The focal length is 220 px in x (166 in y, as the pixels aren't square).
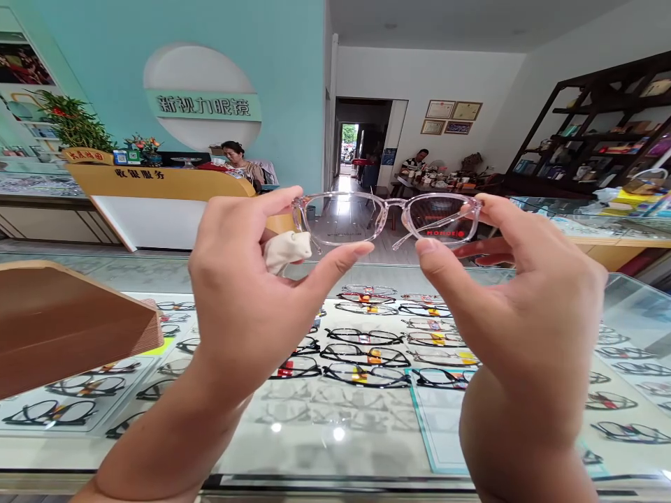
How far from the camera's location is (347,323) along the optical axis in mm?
706

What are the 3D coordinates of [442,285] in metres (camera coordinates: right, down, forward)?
(0.063, 0.026, 0.126)

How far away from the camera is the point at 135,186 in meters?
1.76

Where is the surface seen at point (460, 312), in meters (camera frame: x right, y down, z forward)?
(0.071, 0.046, 0.122)

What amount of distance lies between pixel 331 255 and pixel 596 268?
140mm

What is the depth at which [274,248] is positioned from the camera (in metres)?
0.12

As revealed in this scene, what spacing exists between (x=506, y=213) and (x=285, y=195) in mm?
144

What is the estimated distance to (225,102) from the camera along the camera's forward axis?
8.110 ft

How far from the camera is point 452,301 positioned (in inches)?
4.88

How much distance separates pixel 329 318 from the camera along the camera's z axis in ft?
2.35

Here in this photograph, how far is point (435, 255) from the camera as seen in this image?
134 millimetres

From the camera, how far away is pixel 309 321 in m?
0.13

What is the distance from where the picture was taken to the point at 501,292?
0.392ft

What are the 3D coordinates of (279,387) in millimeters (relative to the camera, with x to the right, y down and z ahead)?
(-134, 430, 522)
